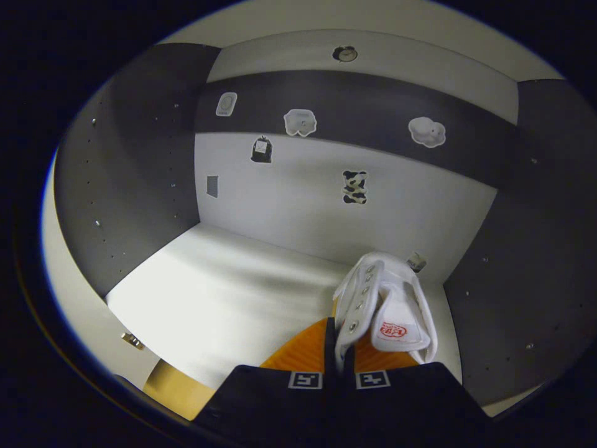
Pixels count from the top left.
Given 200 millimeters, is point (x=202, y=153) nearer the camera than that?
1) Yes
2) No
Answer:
2)
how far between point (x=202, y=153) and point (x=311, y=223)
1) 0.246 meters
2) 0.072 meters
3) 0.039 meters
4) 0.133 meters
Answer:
1)
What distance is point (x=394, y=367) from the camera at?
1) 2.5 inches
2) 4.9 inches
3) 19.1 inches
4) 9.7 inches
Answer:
1)
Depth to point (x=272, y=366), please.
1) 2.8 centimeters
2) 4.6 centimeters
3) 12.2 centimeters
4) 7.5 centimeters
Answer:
4)
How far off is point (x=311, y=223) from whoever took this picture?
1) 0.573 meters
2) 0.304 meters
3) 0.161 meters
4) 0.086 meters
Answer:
2)
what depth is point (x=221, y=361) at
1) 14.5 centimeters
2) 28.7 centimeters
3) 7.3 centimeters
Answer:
1)
